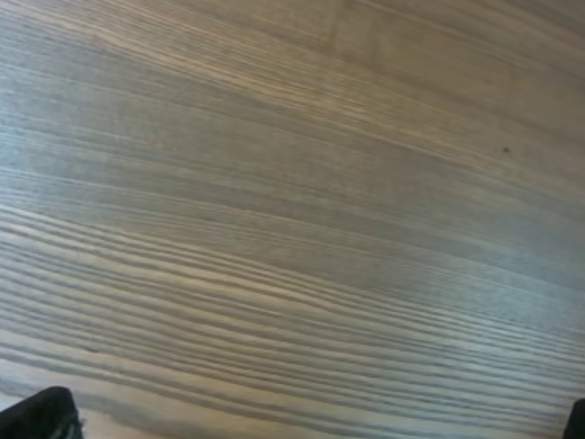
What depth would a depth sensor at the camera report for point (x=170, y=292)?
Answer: Roughly 37.3 cm from the viewpoint.
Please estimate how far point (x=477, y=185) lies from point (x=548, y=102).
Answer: The distance is about 11.0 cm.
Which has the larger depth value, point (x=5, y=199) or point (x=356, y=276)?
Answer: That's point (x=356, y=276).
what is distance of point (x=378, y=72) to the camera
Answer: Somewhere near 41.6 cm.
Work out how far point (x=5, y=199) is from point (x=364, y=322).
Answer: I get 27.2 cm.
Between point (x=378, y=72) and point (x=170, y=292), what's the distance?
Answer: I'd say 23.8 cm.
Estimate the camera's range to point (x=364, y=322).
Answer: 40.8 cm.
